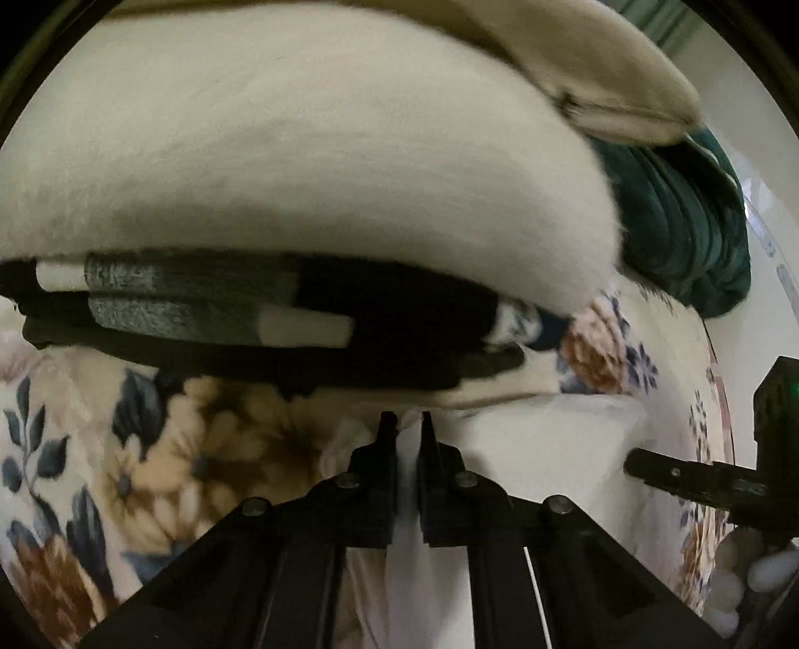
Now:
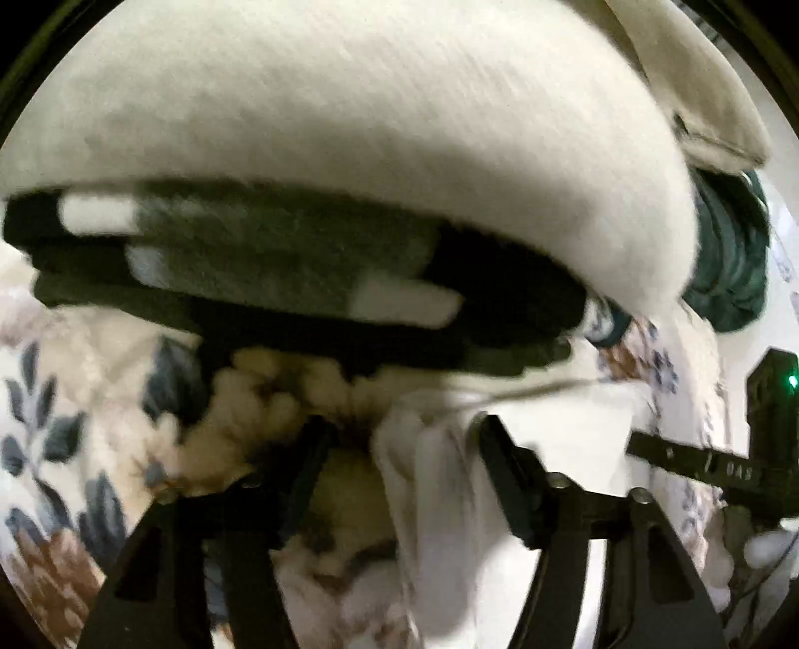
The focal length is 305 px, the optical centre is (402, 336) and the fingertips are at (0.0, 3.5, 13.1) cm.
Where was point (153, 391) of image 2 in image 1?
[121, 416]
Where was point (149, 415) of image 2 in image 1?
[118, 436]
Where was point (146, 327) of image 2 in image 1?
[114, 361]
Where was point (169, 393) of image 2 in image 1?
[133, 416]
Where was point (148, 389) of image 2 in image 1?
[117, 414]
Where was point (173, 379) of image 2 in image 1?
[136, 405]
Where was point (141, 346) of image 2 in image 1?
[111, 377]
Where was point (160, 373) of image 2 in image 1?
[125, 400]
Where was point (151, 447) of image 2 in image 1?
[120, 463]
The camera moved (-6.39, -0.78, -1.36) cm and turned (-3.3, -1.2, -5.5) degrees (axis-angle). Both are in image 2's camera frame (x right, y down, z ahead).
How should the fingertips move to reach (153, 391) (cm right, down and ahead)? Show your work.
In image 1: (121, 416)
Lens distortion: too large to triangulate
Depth by eye ≈ 13.0 cm
Right of the camera ≈ -14.3 cm
Down from the camera ≈ 3.1 cm
From the fingertips = (right, down, depth) - fingertips = (-14.3, 3.1, 13.0) - (0.0, 3.5, 13.1) = (-14.3, -0.4, -0.1) cm
Between the fingers? no
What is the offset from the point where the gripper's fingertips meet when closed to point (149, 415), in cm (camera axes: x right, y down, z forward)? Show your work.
In image 1: (118, 436)
Lens distortion: too large to triangulate
Depth by eye ≈ 12.4 cm
Right of the camera ≈ -14.3 cm
Down from the camera ≈ 4.4 cm
From the fingertips = (right, down, depth) - fingertips = (-14.3, 4.4, 12.4) - (0.0, 3.5, 13.1) = (-14.3, 0.9, -0.7) cm
Between the fingers? no
